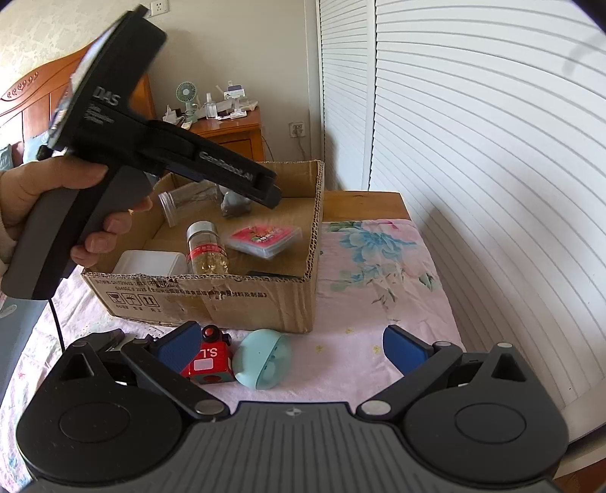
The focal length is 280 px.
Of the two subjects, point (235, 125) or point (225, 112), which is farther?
point (225, 112)

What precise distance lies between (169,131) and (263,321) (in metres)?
0.180

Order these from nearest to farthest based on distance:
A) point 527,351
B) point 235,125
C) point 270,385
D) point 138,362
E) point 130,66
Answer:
point 138,362 → point 130,66 → point 270,385 → point 527,351 → point 235,125

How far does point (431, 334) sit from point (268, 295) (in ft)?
0.527

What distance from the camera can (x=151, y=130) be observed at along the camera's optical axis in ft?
0.401

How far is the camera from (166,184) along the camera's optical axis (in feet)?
1.337

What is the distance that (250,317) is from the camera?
0.249 m

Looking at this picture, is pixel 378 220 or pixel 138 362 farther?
pixel 378 220

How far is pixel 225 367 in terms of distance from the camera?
21.8 cm

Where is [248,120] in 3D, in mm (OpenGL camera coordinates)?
(-189, 578, -1057)

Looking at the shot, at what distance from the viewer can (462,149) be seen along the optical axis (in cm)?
35.4

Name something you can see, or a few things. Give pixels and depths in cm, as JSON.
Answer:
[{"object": "red toy", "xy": [210, 360], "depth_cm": 22.2}, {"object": "cardboard box", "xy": [227, 303], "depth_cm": 23.9}, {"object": "teal ball", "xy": [263, 358], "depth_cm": 22.9}]

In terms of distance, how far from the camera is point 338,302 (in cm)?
29.2

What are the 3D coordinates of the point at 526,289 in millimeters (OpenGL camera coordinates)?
(294, -37, -267)

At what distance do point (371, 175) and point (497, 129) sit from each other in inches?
19.79

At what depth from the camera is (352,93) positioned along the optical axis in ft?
2.727

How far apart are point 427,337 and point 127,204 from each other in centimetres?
27.1

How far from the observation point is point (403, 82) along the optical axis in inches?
18.37
